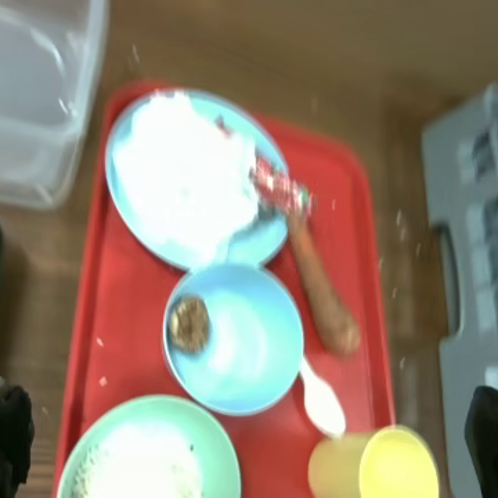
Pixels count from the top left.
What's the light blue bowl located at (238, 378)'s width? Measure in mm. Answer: About 111 millimeters across.
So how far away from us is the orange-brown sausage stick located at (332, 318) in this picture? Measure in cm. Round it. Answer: Estimated at 41 centimeters.
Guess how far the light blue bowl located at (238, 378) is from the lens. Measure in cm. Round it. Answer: It's roughly 38 centimeters from the lens.
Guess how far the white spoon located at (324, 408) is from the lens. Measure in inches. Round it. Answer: About 16 inches from the camera.
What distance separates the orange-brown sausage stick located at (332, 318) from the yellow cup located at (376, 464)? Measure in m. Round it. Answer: It comes to 0.12 meters.
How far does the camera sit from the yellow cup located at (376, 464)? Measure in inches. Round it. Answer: Maybe 13 inches.
